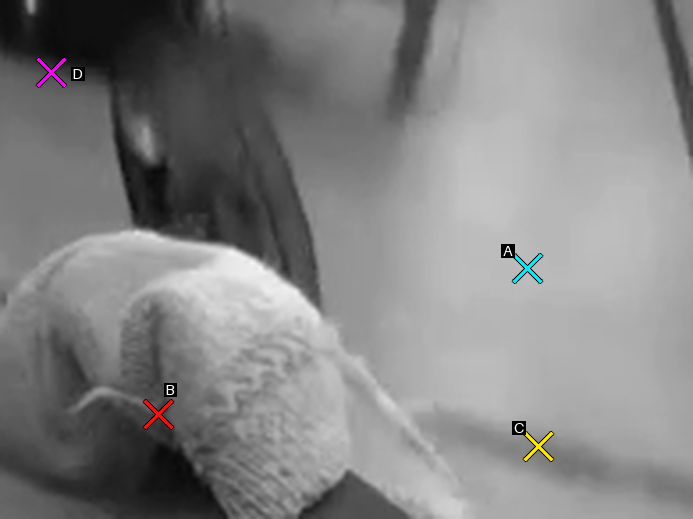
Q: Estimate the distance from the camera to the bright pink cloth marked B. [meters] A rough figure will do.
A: Maybe 0.1 meters.
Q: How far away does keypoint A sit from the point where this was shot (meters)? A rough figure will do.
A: Approximately 2.4 meters.
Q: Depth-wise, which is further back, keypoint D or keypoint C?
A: Keypoint D is more distant.
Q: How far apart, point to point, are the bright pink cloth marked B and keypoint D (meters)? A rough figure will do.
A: 2.8 meters
